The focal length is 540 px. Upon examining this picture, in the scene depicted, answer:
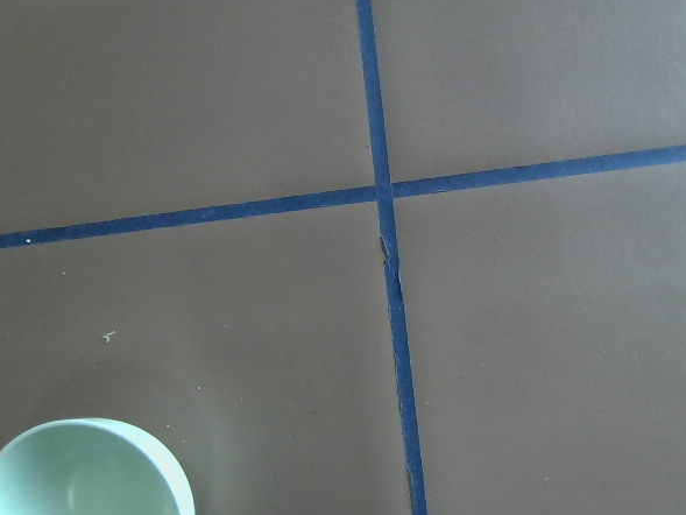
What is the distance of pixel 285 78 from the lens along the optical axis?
363 mm

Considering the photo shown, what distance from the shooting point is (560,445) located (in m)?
0.34

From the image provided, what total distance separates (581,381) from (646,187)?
0.13 meters

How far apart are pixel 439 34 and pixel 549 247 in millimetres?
155

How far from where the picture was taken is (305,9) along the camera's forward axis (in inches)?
14.25

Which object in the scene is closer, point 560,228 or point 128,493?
point 560,228

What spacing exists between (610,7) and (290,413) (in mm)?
333

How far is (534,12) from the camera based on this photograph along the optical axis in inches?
13.48

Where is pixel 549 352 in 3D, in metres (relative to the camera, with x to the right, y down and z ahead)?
(0.130, 0.060, 0.337)

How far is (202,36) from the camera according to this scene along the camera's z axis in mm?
371

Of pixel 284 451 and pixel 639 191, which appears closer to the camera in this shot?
pixel 639 191

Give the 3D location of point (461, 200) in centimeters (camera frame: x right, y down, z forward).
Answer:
(7.7, -3.7, 34.6)

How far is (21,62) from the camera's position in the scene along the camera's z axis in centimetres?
38.9

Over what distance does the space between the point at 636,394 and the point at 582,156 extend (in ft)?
0.50

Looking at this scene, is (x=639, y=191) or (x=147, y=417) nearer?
(x=639, y=191)

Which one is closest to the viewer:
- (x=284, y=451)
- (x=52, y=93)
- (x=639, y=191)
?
(x=639, y=191)

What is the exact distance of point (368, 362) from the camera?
352mm

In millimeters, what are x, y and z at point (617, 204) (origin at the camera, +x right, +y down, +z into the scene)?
(172, -33, 334)

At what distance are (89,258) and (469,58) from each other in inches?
11.47

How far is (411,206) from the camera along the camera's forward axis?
35.0 centimetres

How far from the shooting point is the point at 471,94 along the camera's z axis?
347 millimetres

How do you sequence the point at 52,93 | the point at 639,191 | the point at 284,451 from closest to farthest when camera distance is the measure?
1. the point at 639,191
2. the point at 284,451
3. the point at 52,93

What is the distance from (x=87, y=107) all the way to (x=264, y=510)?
302 mm
